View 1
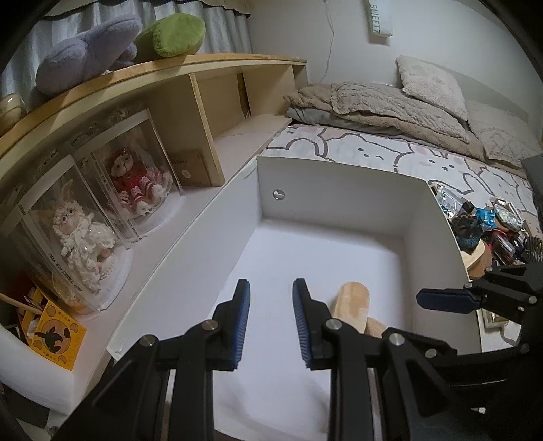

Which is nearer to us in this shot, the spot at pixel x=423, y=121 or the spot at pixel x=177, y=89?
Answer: The spot at pixel x=177, y=89
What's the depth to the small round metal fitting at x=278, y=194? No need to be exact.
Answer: 13 in
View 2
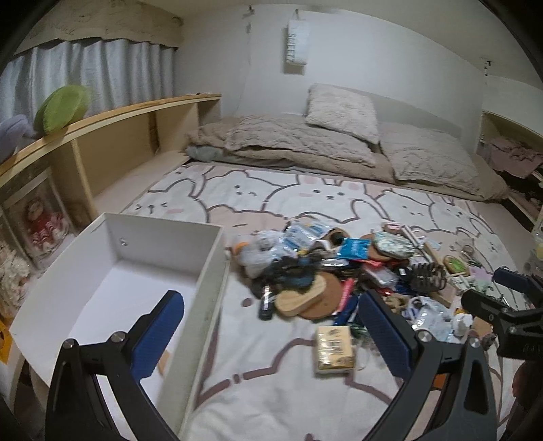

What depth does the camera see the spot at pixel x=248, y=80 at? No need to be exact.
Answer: 39 in
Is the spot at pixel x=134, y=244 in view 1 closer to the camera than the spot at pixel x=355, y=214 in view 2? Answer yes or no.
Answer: Yes
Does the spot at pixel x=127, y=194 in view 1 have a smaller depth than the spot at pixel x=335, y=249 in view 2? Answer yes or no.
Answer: Yes
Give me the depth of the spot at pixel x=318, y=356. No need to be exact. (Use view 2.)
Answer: 10 in
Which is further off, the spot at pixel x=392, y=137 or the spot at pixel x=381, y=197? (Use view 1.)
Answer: The spot at pixel x=392, y=137
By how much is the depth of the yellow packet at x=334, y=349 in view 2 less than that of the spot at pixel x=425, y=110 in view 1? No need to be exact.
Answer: 14 in
